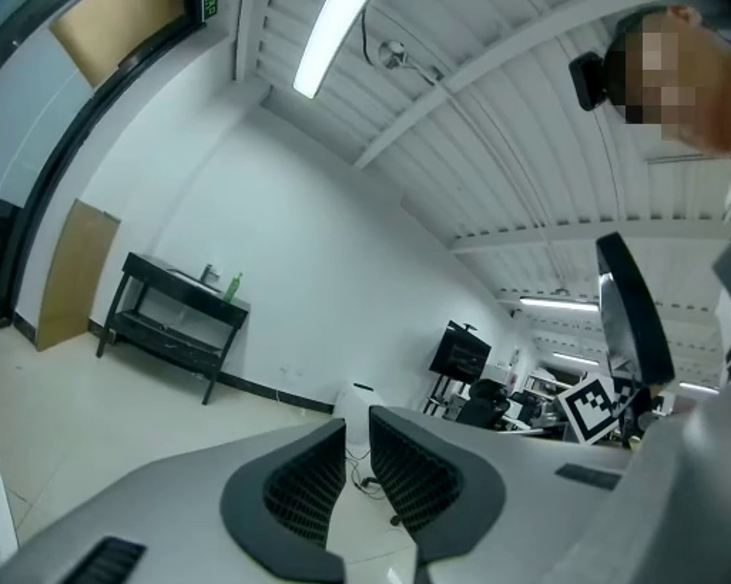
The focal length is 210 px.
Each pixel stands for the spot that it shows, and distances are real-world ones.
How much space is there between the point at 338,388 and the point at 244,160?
102.48 inches

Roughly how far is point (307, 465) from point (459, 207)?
2832 mm

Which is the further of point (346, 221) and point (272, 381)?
point (346, 221)

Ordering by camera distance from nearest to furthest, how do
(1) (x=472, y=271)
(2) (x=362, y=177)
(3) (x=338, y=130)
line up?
(3) (x=338, y=130)
(2) (x=362, y=177)
(1) (x=472, y=271)

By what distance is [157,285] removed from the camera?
1.086 m

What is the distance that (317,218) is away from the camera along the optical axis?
2.097 meters

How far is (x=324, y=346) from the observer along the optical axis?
2219mm

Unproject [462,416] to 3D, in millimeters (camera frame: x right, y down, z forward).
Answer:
(567, 711, 1068)

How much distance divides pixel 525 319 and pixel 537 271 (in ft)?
7.050

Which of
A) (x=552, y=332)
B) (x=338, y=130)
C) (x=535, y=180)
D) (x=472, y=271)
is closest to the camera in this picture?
(x=535, y=180)

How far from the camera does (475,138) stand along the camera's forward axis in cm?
151.3

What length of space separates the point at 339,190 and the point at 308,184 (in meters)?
0.342

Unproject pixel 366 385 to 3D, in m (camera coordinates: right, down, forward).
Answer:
(0.024, 1.164, 2.526)

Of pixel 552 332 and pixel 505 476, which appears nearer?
pixel 505 476

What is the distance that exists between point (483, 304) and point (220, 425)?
13.328ft

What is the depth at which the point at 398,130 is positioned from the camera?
158.5 centimetres

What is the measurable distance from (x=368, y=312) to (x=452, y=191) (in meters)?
1.678

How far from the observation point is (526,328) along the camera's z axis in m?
4.390

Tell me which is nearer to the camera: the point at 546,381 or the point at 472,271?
the point at 472,271

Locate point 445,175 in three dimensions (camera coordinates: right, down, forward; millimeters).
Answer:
(839, -1227, 2068)

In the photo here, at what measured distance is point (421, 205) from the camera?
2702 millimetres

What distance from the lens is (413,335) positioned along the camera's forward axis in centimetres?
283.2

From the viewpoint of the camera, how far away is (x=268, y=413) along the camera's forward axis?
1.667 meters
